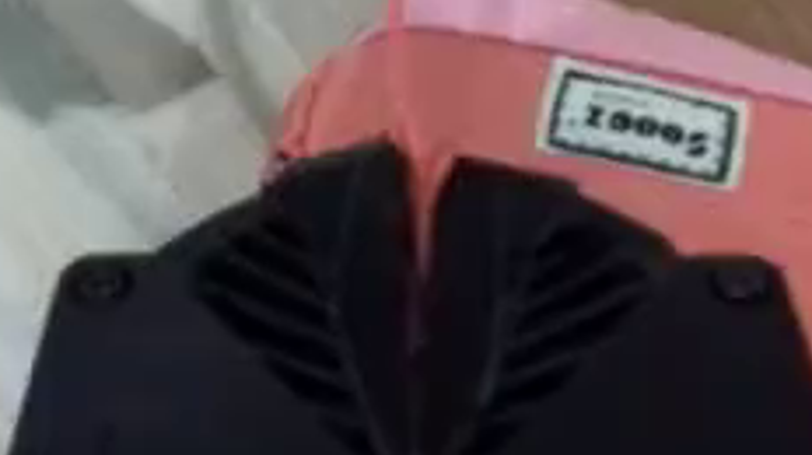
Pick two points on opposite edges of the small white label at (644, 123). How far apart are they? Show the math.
Actual span ≈ 3.4 cm
Opposite edges: (549, 101), (737, 145)
Span in the image = √((737 − 549)² + (145 − 101)²) = 193 px
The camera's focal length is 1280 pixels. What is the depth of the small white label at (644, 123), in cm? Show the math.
Depth = focal length × actual span / span in the image = 1280 × 3.4 / 193 = 22.5 cm
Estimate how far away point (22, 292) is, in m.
0.329
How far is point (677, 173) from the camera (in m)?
0.229
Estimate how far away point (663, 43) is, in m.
0.247
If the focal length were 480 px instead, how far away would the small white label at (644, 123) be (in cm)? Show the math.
Depth = focal length × actual span / span in the image = 480 × 3.4 / 193 = 8.5 cm
